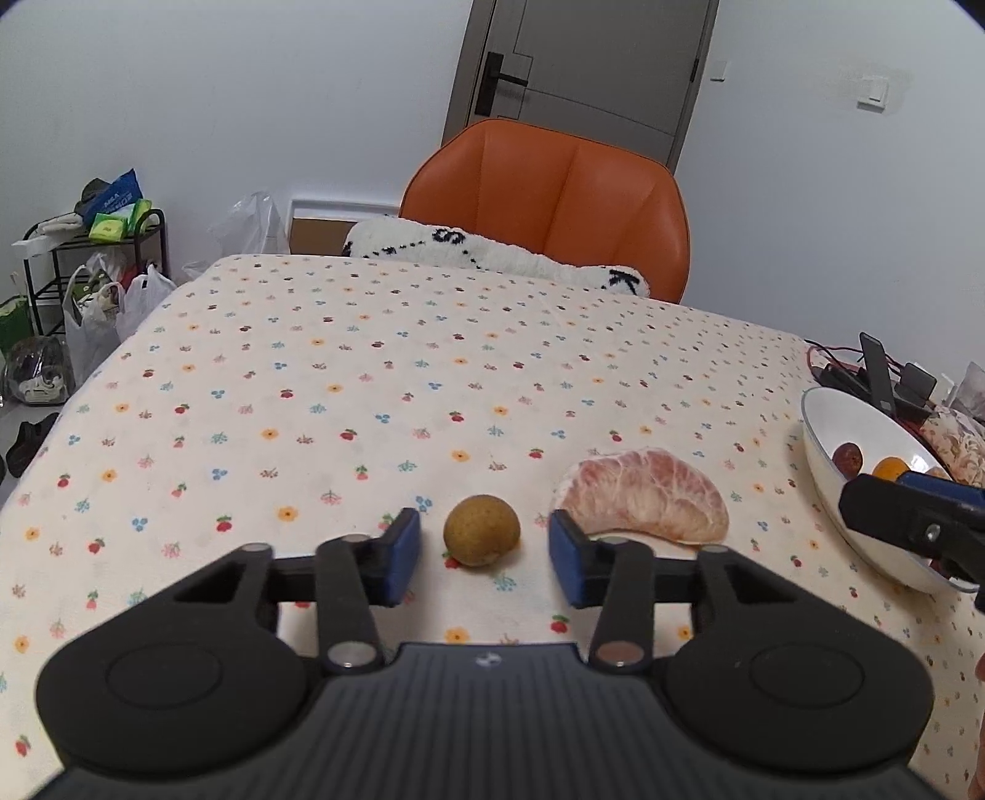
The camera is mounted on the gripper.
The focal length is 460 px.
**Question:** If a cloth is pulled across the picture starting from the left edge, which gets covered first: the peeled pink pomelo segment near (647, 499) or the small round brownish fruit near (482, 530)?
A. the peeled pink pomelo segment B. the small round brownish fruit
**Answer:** B. the small round brownish fruit

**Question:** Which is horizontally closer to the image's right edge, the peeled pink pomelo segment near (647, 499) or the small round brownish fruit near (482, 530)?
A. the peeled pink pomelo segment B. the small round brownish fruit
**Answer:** A. the peeled pink pomelo segment

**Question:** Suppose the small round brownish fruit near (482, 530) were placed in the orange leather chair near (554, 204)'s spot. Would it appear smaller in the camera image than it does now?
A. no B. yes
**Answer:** B. yes

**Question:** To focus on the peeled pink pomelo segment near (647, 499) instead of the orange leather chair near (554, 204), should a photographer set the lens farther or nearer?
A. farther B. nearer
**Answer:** B. nearer

